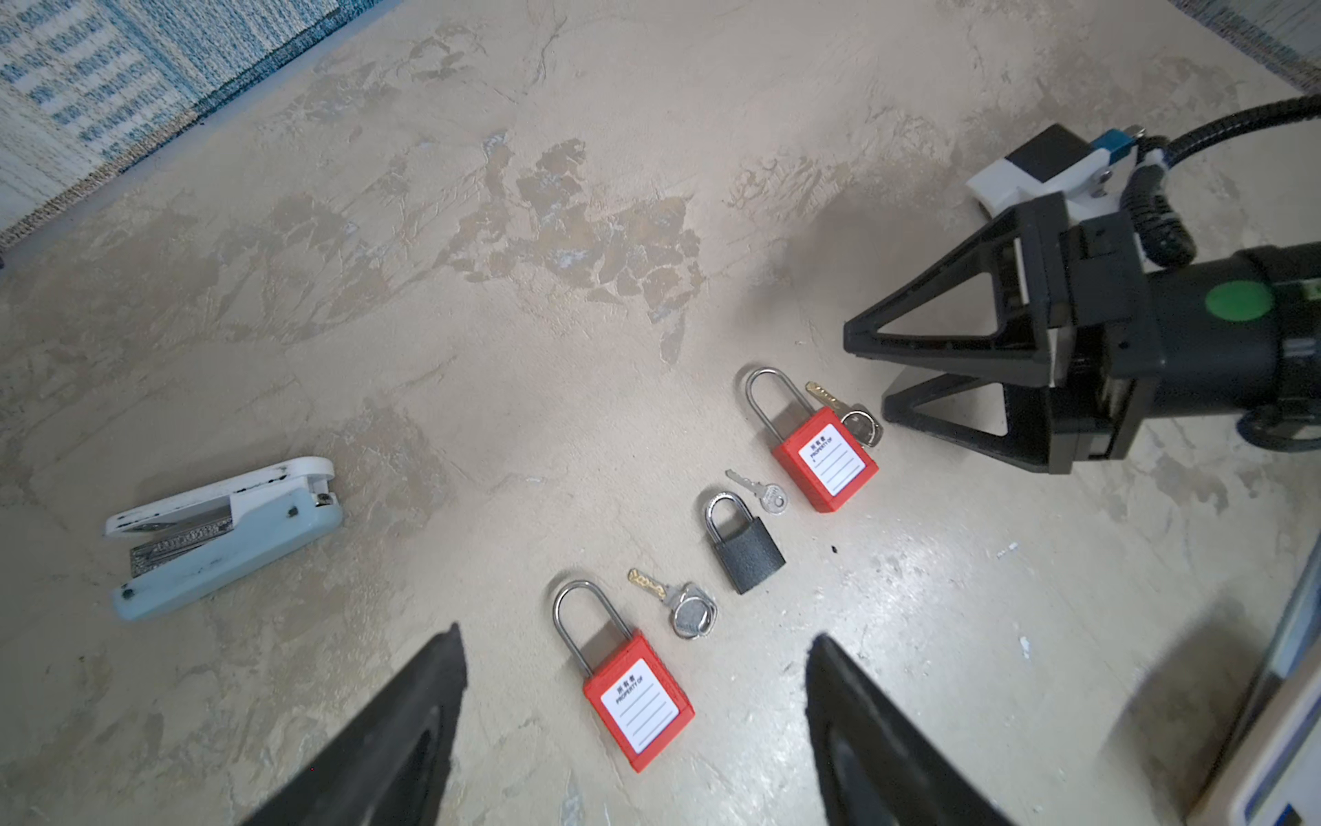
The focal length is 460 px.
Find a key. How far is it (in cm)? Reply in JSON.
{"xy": [772, 497], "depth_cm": 27.9}
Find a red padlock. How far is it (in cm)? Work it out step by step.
Position in the image: (635, 695)
Endpoints: (583, 690), (650, 646)
Apparent size = sqrt((650 - 583)^2 + (690 - 646)^2) = 80 px
Actual size ≈ 3.9 cm
Depth = focal length * actual size / apparent size = 460 * 3.9 / 80 = 22.4 cm
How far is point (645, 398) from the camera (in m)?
0.291
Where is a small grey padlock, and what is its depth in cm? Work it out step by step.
Position in the image: (750, 555)
Endpoints: (716, 552), (763, 524)
Apparent size = sqrt((763 - 716)^2 + (552 - 524)^2) = 55 px
Actual size ≈ 3.1 cm
Depth = focal length * actual size / apparent size = 460 * 3.1 / 55 = 25.9 cm
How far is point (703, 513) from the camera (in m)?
0.275
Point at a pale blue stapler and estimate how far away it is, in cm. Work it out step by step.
Position in the image: (236, 523)
Endpoints: (207, 485), (237, 578)
Apparent size = sqrt((237 - 207)^2 + (578 - 485)^2) = 98 px
Actual size ≈ 4.7 cm
Depth = focal length * actual size / apparent size = 460 * 4.7 / 98 = 22.1 cm
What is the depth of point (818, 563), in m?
0.271
